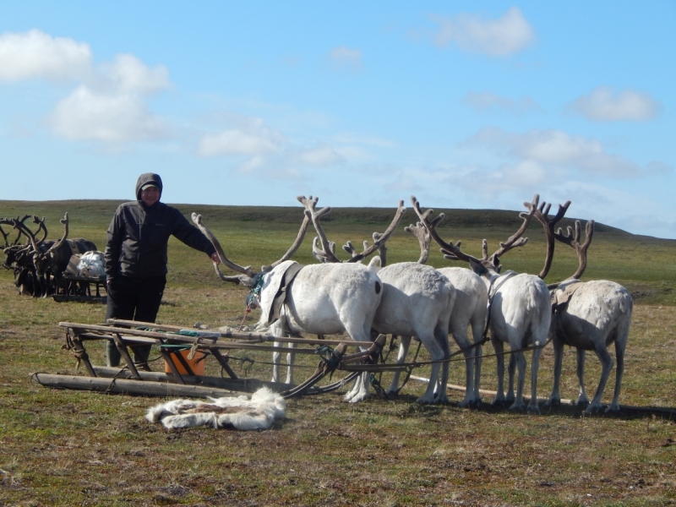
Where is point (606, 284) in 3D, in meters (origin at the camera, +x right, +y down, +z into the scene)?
(3.12, 0.36, 9.62)

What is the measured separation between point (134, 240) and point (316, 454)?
145 inches

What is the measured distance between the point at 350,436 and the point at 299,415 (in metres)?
0.96

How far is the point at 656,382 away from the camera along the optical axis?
11953 millimetres

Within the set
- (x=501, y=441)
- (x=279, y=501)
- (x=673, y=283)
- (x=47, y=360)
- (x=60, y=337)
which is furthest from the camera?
(x=673, y=283)

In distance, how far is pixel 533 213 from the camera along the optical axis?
39.2ft

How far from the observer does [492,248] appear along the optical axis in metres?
56.6

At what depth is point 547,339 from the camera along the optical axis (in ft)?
31.6

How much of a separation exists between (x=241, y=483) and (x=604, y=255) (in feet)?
166

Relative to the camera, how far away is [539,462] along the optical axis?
6.77m

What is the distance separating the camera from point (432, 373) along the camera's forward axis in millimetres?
9617

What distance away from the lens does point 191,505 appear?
16.9ft

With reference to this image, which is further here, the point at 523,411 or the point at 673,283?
the point at 673,283

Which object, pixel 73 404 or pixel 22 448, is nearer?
pixel 22 448

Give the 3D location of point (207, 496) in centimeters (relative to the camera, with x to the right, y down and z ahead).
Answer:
(-84, 157, 534)

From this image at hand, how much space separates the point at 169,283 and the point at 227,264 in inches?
771

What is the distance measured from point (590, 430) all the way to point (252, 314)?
1288 centimetres

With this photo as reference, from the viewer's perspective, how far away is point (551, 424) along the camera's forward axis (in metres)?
8.52

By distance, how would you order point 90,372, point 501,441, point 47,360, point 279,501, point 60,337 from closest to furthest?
point 279,501 < point 501,441 < point 90,372 < point 47,360 < point 60,337

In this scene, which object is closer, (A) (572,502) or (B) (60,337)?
(A) (572,502)

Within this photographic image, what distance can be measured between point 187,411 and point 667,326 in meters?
15.2

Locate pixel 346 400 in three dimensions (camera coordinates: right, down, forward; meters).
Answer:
(0.09, 1.67, 9.38)

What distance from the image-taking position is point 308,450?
6832mm
